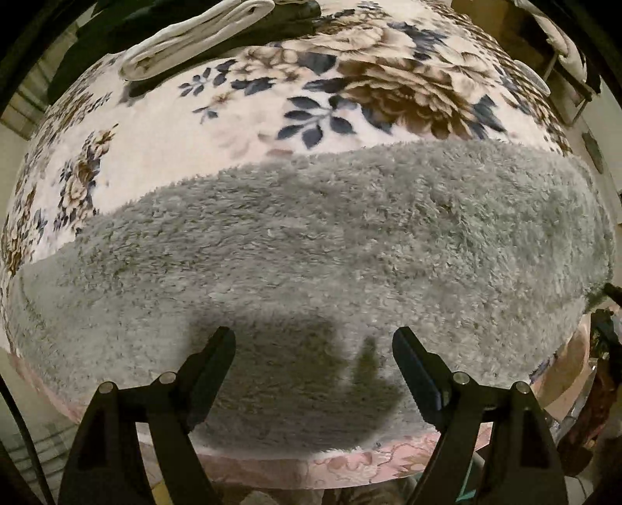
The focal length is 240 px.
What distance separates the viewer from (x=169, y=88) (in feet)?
0.854

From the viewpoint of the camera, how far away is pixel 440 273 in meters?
0.191

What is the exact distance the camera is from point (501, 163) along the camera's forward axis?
0.187m

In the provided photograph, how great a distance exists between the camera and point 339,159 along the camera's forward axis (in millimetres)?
209

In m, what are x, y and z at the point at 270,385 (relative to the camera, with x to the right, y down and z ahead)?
(-0.036, 0.108, 0.189)

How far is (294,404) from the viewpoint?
7.27 inches

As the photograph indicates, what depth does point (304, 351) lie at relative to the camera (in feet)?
0.631

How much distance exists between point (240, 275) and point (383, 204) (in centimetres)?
14.2

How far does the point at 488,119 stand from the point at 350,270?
0.273 m

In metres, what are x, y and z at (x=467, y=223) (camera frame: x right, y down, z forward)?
(0.147, -0.038, 0.190)

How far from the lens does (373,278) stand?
19.6 centimetres

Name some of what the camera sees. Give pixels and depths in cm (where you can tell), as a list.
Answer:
- floral blanket [218,128]: 23.0 cm
- dark garment [295,15]
- folded white cloth [194,35]
- grey fluffy pants [311,241]: 20.3 cm

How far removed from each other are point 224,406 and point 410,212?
250 mm

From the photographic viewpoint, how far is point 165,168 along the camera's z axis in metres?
0.229

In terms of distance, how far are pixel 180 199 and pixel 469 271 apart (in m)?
0.297
